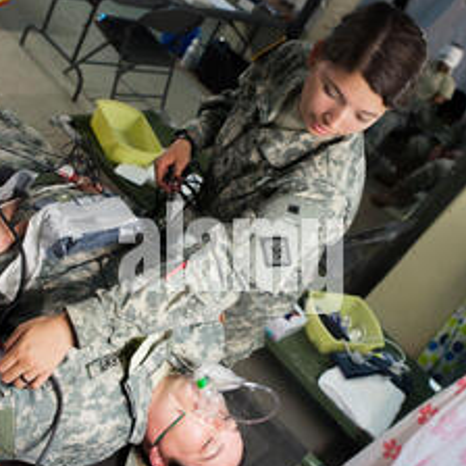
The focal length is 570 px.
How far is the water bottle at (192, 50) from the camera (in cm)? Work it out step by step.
Opposite edges: (200, 36), (184, 68)
Physical span ≈ 29.6 cm
Span in the image = √((200 − 184)² + (68 − 36)²) = 36 px
Distance from the camera = focal length × physical span / span in the image = 570 × 29.6 / 36 = 468.7 cm
